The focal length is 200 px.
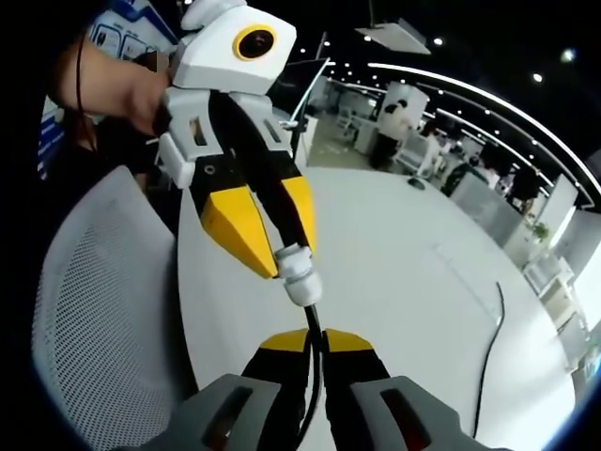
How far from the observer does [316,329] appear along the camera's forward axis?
10.3 centimetres

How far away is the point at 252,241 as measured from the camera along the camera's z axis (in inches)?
3.52

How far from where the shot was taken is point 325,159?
309.7 cm

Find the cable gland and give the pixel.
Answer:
(298,272)

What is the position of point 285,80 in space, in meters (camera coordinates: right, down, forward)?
(-0.098, -0.614, 0.616)

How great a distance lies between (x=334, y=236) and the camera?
1.319ft

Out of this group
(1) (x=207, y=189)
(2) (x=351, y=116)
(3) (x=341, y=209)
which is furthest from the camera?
(2) (x=351, y=116)

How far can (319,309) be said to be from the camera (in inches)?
10.49

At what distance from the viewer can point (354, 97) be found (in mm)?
4336

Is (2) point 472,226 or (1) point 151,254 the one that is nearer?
(1) point 151,254

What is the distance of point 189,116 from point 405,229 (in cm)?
53.3

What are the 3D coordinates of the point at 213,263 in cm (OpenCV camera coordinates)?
(-14.8, 4.6, 27.9)

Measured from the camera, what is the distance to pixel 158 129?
0.081 meters

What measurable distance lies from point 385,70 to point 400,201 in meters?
5.632

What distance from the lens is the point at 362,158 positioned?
12.257 feet

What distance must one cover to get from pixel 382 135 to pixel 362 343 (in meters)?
3.709

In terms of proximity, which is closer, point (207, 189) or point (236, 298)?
point (207, 189)

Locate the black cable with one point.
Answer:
(314,325)

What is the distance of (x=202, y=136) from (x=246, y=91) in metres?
0.063
